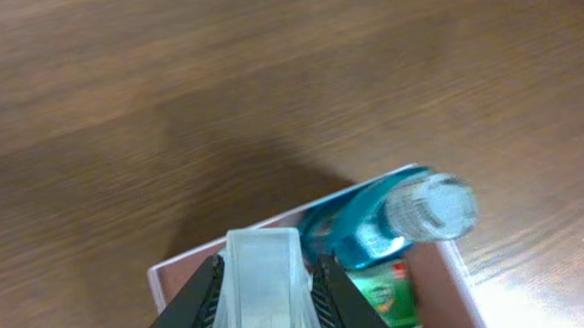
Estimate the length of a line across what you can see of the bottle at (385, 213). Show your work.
True span ≈ 4.3 cm
Edge pixels: (375, 181), (399, 254)
Apparent span = √((399 − 375)² + (254 − 181)²) = 77 px
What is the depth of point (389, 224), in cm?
20.7
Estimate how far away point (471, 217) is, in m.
0.182
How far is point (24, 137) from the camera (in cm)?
32.4
